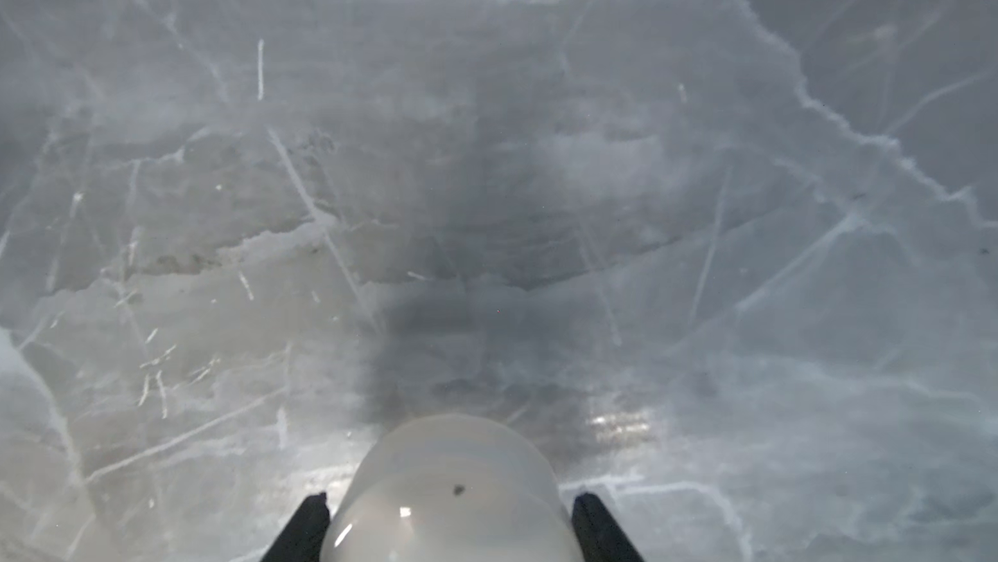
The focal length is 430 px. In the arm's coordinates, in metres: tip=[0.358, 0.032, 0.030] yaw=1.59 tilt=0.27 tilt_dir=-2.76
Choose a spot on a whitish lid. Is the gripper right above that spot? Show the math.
Whitish lid: pixel (450, 559)
Where the gripper would land: (456, 520)
Gap right in the image ≈ 0.001 m
Gap up in the image ≈ 0.005 m (as if seen from straight overhead; perspective puts the point's pixel below the landing spot)
Image right, in the arm's axes = (cos(yaw), sin(yaw)) = (cos(1.59), sin(1.59)) = (-0.019, 1.000)
Image up, in the arm's axes = (-sin(yaw), cos(yaw)) = (-1.000, -0.019)
Move = gap right · image right + gap up · image up = 0.001 · (-0.019, 1.000) + 0.005 · (-1.000, -0.019) = (-0.005, 0.001) m
Goal = tip + move = (0.358, 0.032) + (-0.005, 0.001) = (0.353, 0.033) m
Distance to move = √((-0.005)² + 0.001²) = 0.005 m
Lined up (within 0.02 m)? 0.005 < 0.02, so yes
